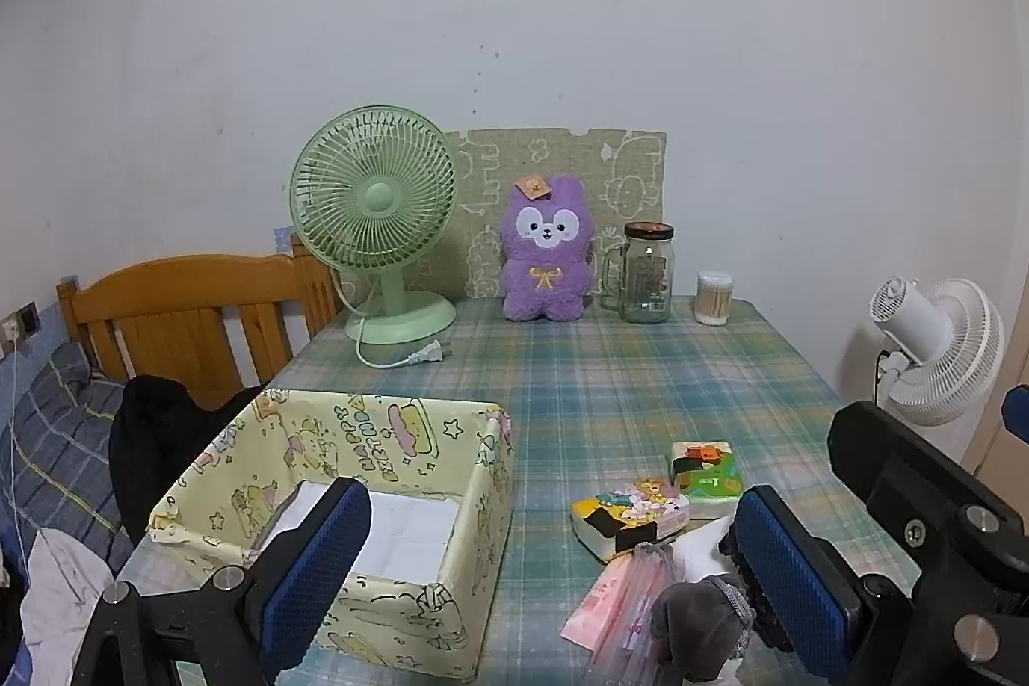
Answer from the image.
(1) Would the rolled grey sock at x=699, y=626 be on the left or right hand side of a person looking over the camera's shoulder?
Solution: right
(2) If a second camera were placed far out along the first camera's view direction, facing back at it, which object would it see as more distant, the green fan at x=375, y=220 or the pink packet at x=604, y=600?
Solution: the pink packet
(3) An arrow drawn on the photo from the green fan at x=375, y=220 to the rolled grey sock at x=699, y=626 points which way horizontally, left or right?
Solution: right
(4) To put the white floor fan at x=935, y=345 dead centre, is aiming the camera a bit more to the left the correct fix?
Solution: no
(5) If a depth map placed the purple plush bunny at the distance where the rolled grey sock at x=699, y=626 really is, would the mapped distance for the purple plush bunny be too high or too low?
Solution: too low
